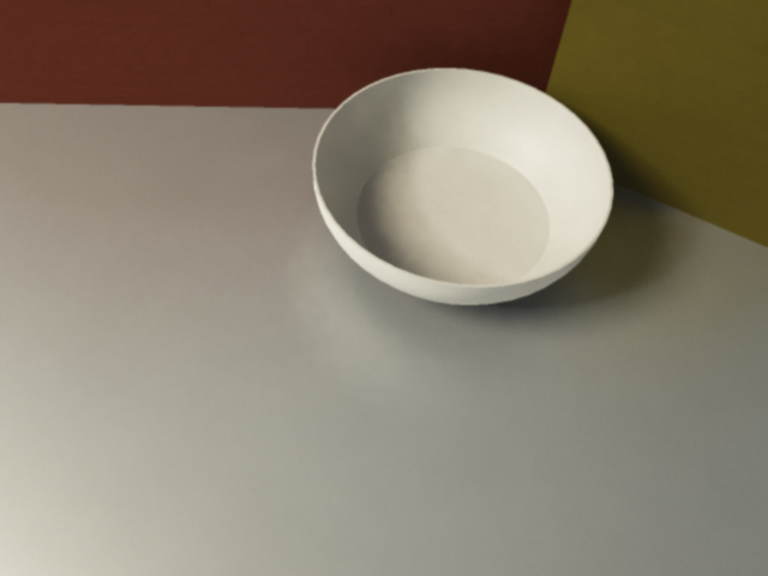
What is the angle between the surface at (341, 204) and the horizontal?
~44°

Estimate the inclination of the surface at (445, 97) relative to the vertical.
~23°

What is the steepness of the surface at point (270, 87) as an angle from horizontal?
~90°

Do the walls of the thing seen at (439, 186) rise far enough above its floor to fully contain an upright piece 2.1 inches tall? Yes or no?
no

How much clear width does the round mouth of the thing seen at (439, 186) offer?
~5.4 inches

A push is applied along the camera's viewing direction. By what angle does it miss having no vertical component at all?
~54°

